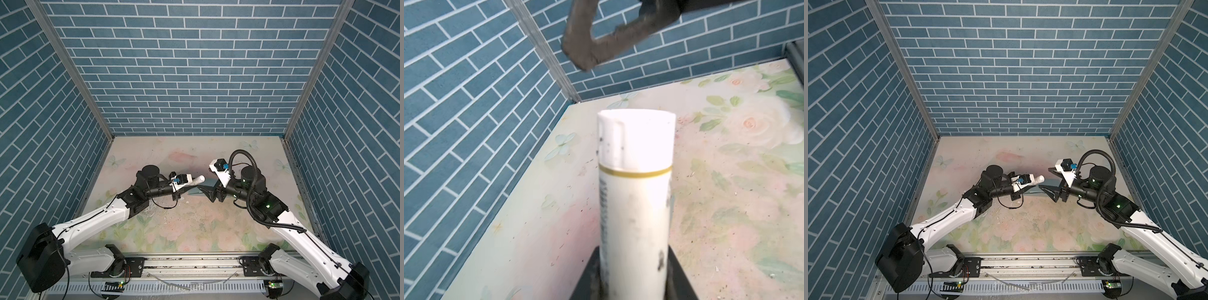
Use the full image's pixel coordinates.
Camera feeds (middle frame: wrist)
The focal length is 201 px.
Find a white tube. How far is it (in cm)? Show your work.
Location: (636, 204)
Opposite edges: (599, 204), (670, 204)
Span in pixels = 670 - 599 = 71 px
Real span ≈ 2.2 cm
Depth = focal length · real span / span in pixels = 201 · 2.2 / 71 = 6.2 cm
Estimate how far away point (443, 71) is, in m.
0.467
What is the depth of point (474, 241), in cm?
49.5
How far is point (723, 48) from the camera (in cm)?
59.2
